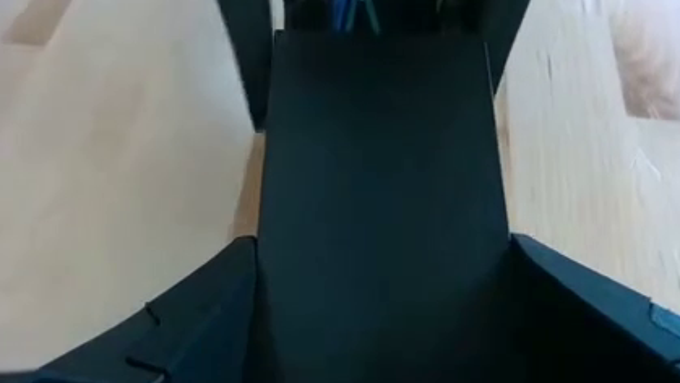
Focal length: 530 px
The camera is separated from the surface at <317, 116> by 0.107 m.
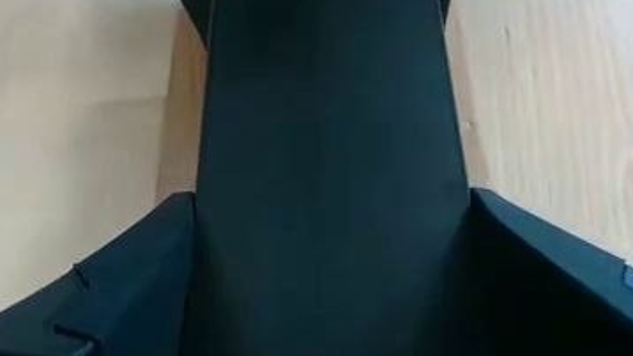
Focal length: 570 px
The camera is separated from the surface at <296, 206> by 0.095 m.
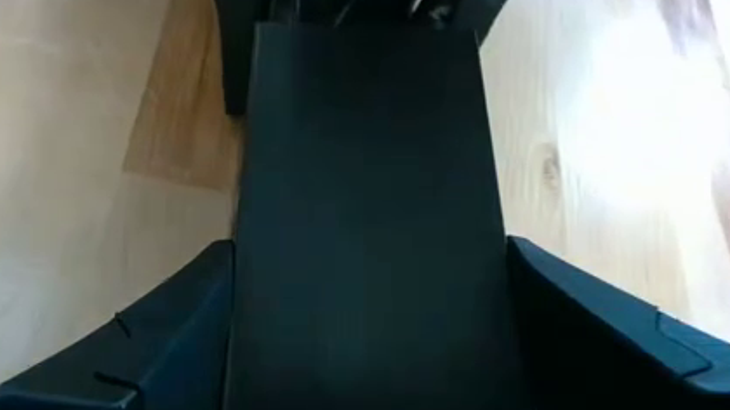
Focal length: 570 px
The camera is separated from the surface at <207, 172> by 0.152 m.
